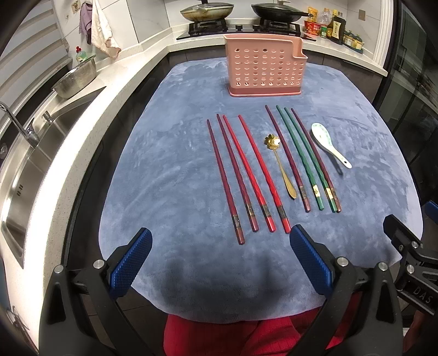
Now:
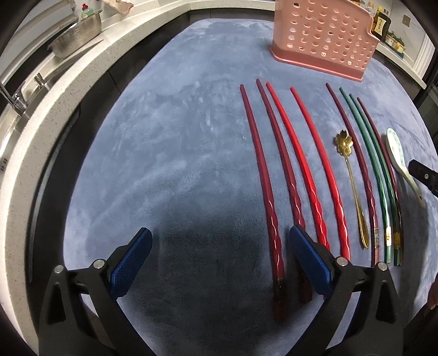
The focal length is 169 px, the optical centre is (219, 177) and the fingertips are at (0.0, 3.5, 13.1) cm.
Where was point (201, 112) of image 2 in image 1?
[185, 140]
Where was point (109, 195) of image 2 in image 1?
[136, 190]
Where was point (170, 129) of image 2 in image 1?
[169, 151]
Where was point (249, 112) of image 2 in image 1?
[212, 135]
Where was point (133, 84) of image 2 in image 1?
[138, 125]
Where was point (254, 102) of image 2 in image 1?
[215, 129]
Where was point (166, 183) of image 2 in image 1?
[170, 178]
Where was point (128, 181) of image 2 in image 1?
[148, 181]
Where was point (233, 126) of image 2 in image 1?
[203, 145]
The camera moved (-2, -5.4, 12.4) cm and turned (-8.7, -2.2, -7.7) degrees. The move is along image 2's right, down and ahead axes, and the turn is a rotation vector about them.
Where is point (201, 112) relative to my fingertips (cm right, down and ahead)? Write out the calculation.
Same point in image 1: (185, 140)
Lens distortion: small
With the camera's turn undone = (185, 140) rotated by (8.7, 2.2, 7.7) degrees = (197, 108)
Disparity in x = 197 - 201 = -4 px, too small to triangulate
Depth ~ 17.0 cm
Right of the camera ~ -2.0 cm
Down from the camera ~ -6.9 cm
From the fingertips = (right, down, depth) - fingertips = (-2.0, -6.9, 17.0) - (0.0, 3.5, 13.1) = (-2.0, -10.4, 3.9) cm
Between the fingers? no
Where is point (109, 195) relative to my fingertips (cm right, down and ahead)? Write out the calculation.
Same point in image 1: (136, 190)
Lens distortion: too large to triangulate
Depth ~ 14.1 cm
Right of the camera ~ -10.9 cm
Down from the camera ~ 1.8 cm
From the fingertips = (right, down, depth) - fingertips = (-10.9, 1.8, 14.1) - (0.0, 3.5, 13.1) = (-10.9, -1.7, 1.0) cm
Between the fingers? no
